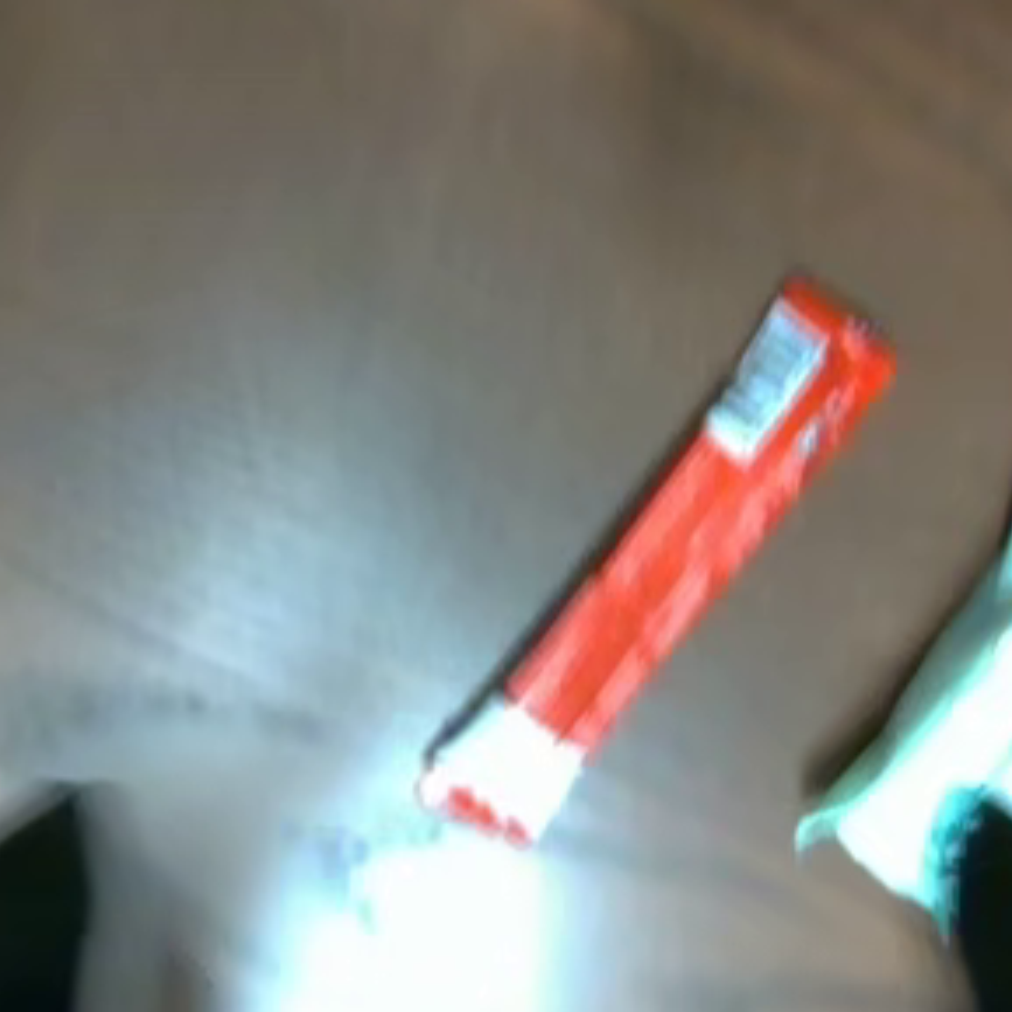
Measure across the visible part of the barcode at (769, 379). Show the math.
True span ≈ 3.4 cm
Opposite edges: (728, 451), (802, 324)
Apparent span = √((802 − 728)² + (451 − 324)²) = 147 px
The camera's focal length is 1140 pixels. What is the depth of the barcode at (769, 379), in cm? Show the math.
Distance = focal length × true span / apparent span = 1140 × 3.4 / 147 = 26.4 cm
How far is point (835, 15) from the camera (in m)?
0.259
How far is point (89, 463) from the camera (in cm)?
28.3
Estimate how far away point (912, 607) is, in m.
0.283
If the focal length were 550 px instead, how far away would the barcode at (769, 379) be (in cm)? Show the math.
Distance = focal length × true span / apparent span = 550 × 3.4 / 147 = 12.7 cm
